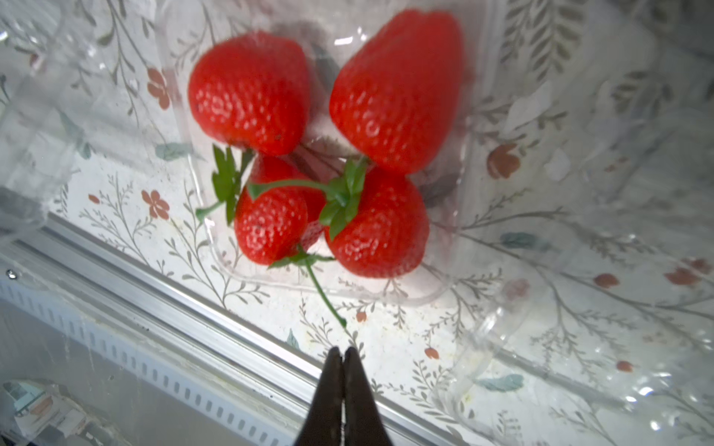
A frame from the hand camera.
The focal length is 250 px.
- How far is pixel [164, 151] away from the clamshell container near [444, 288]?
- 16.0 cm
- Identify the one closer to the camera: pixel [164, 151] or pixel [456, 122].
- pixel [456, 122]
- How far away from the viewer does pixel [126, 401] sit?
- 25.9 cm
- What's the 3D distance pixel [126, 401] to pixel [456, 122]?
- 38.0 cm
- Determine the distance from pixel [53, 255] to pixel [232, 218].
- 21.1 cm
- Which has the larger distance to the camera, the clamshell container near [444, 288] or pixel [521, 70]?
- the clamshell container near [444, 288]
